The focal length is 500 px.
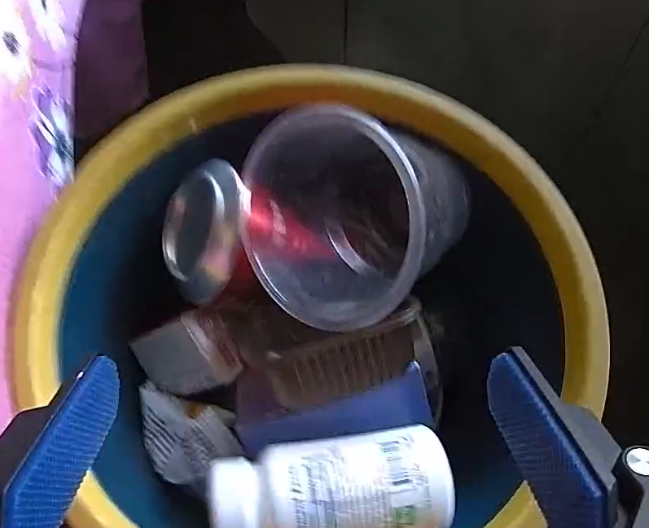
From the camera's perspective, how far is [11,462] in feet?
0.23

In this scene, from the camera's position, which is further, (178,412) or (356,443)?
(178,412)

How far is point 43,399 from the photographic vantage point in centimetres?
15.8

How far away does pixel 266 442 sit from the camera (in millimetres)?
190

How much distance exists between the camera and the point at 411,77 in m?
0.64

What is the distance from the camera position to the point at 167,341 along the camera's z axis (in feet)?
0.75

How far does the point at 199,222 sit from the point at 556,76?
37.7 centimetres

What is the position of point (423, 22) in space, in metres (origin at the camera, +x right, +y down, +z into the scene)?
(0.122, -0.287, 0.547)

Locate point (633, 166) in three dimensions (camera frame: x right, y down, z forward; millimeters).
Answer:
(282, -82, 387)

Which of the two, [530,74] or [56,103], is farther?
[530,74]

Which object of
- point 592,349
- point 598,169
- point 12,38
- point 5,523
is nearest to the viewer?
point 5,523

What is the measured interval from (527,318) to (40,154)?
0.804ft

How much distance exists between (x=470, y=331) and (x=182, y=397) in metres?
0.15

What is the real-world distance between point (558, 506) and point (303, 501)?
99 millimetres

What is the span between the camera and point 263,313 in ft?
0.68

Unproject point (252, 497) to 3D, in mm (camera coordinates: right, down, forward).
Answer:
(-24, 80, 158)

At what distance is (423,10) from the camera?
0.53 metres

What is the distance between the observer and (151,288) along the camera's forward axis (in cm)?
24.9

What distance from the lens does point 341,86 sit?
220 mm

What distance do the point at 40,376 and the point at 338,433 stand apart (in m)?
0.12

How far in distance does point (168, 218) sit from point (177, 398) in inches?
3.58

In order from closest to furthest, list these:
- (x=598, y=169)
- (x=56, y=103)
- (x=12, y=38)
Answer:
(x=12, y=38) → (x=56, y=103) → (x=598, y=169)
